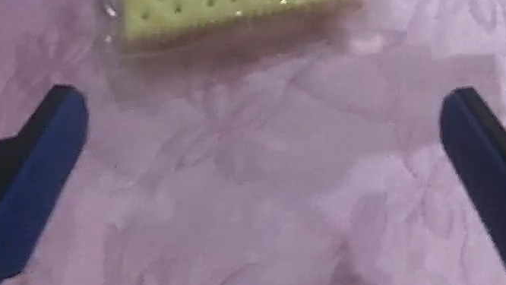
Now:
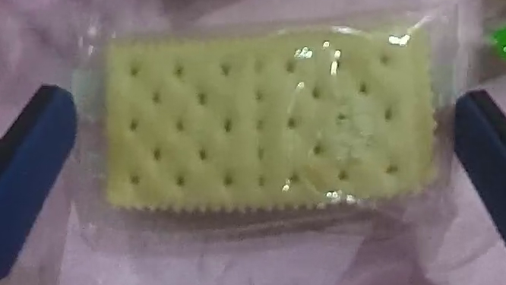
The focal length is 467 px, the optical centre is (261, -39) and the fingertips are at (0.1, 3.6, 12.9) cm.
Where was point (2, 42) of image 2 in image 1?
out of view
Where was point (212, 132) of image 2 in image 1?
out of view
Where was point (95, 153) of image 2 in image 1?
[116, 11]
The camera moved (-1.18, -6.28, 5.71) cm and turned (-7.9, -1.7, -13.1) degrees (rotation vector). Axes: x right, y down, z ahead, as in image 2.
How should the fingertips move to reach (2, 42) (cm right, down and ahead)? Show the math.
Same point in image 1: out of view, so can't triangulate
Depth by eye ≈ 12.4 cm
Right of the camera ≈ -7.9 cm
Down from the camera ≈ 2.4 cm
Offset = (right, down, depth) - fingertips = (-7.9, 2.4, 12.4) - (0.1, 3.6, 12.9) = (-8.0, -1.2, -0.5) cm
Between the fingers? no
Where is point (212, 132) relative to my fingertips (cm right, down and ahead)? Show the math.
Same point in image 1: out of view, so can't triangulate
Depth by eye ≈ 10.1 cm
Right of the camera ≈ -1.1 cm
Down from the camera ≈ 3.9 cm
Offset = (right, down, depth) - fingertips = (-1.1, 3.9, 10.1) - (0.1, 3.6, 12.9) = (-1.2, 0.3, -2.8) cm
Between the fingers? maybe
